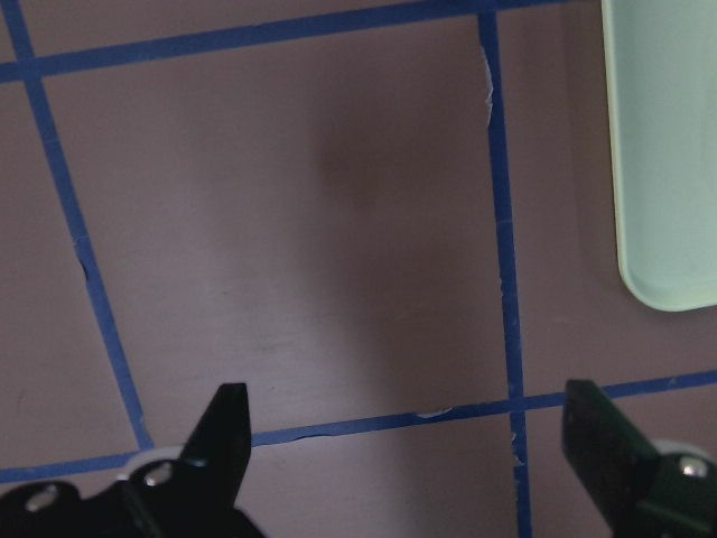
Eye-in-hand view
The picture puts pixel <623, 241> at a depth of 29.9 centimeters.
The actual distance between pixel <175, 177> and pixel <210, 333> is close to 9.4 centimeters.
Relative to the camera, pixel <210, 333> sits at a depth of 31.6 centimeters.
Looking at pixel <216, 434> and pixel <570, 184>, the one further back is pixel <570, 184>.
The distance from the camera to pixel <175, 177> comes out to 29.0 centimeters.
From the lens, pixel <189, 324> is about 31.4 centimeters away.
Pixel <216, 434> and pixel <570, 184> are 24.9 centimeters apart.
